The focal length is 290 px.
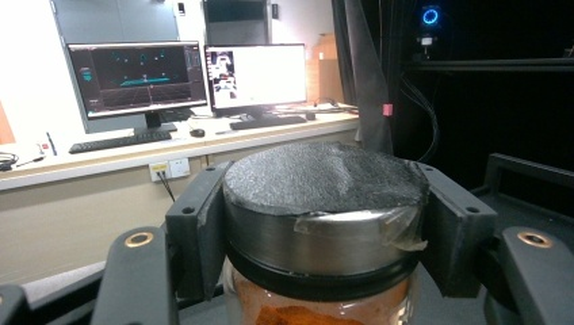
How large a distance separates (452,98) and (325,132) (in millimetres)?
660

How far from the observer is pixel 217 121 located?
69.95 inches

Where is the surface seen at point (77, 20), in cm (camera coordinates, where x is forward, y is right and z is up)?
(319.9, -228.4, 155.4)

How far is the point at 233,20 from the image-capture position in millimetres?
3867

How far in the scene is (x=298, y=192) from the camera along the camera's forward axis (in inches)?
3.01

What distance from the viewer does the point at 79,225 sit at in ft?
4.097

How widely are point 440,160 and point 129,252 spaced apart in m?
1.556

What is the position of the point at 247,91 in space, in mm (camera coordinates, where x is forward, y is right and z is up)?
(1712, -224, 413)

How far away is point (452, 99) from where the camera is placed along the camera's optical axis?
4.218 feet

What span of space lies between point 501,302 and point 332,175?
0.160ft

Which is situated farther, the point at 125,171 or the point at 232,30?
the point at 232,30

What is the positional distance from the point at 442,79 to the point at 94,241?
5.628 feet

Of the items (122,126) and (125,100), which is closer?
(125,100)

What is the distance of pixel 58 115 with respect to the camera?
337.9 cm

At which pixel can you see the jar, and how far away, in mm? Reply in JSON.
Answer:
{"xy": [322, 271], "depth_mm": 69}

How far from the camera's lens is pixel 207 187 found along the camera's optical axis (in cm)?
8.5

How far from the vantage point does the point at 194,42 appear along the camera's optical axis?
1593mm

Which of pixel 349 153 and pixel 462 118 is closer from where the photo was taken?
pixel 349 153
